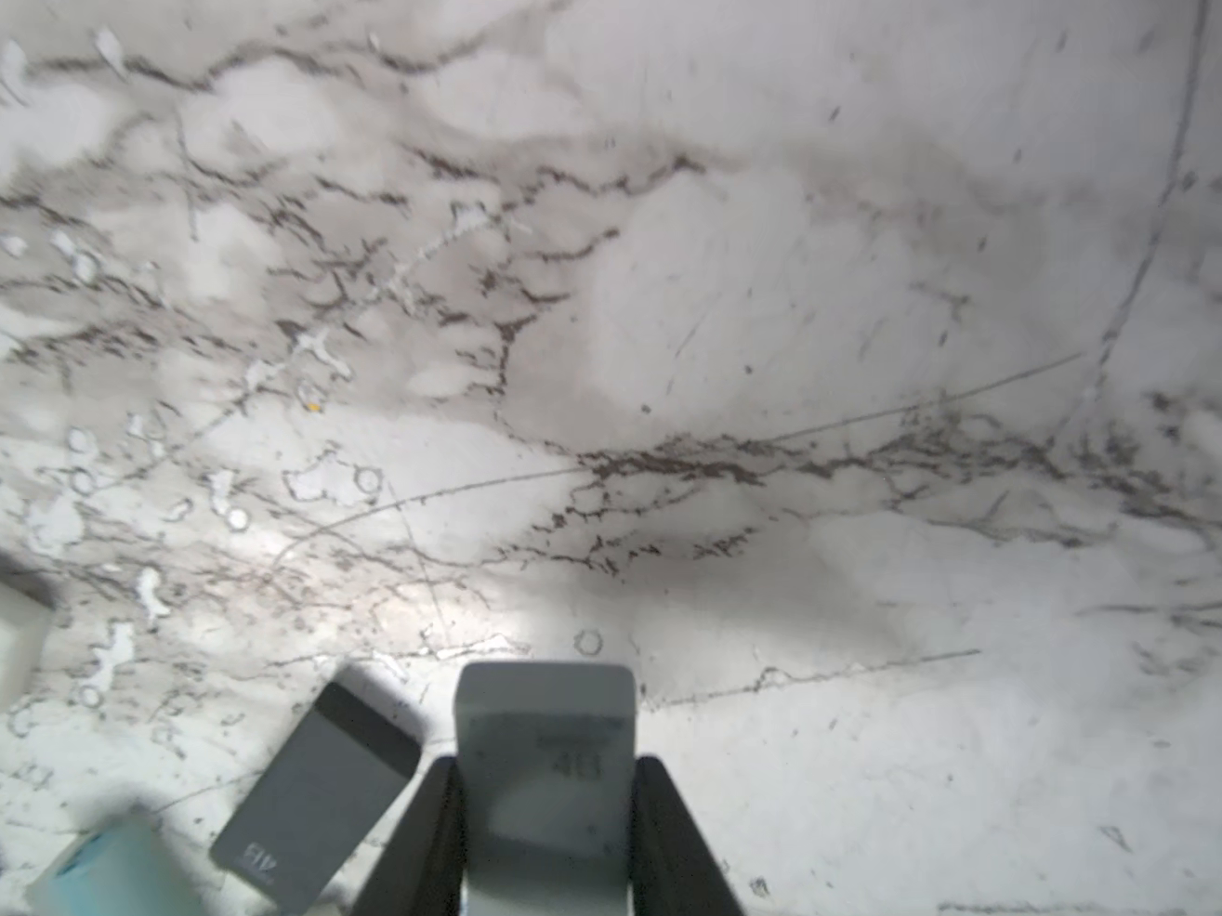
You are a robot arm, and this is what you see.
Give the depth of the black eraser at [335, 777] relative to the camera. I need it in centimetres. Close to 12.7 cm.
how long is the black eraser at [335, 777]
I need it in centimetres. I'd guess 4.5 cm.
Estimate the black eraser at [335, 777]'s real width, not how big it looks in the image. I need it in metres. I'd put it at 0.024 m.
